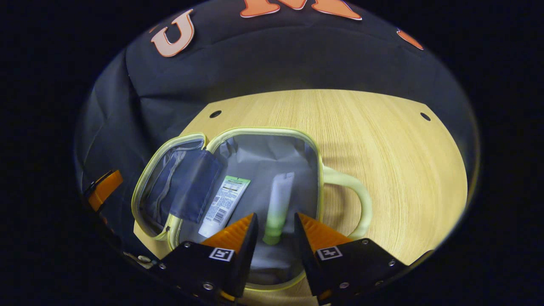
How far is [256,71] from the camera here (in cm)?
39.0

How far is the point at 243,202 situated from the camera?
0.22m

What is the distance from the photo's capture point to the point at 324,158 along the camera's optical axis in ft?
0.86

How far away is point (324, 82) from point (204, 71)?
45.2 centimetres

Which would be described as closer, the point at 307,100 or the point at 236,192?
the point at 236,192

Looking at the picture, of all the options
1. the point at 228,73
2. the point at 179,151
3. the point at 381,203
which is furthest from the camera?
the point at 228,73

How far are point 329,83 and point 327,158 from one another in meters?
0.34

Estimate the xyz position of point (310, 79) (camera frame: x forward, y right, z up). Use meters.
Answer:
(0.400, 0.127, 0.309)

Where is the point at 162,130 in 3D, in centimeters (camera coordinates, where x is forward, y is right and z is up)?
(60.7, -68.2, 18.1)

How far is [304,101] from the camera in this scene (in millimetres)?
405

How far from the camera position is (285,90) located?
0.47 meters

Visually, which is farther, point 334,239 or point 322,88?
point 322,88

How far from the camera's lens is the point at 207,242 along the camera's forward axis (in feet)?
0.25

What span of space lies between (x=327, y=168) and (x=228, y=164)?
19.8cm

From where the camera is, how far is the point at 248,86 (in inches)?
18.11

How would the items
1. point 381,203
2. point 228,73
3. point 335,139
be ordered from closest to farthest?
1. point 381,203
2. point 335,139
3. point 228,73

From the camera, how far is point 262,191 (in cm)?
23.2

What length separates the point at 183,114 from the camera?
582mm

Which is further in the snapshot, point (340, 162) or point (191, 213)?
point (340, 162)

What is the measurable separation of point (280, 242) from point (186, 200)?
6.44 inches

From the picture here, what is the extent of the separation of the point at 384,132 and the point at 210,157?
417 mm

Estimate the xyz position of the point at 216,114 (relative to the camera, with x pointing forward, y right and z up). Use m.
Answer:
(0.479, -0.226, 0.190)

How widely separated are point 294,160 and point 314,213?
4.65 inches
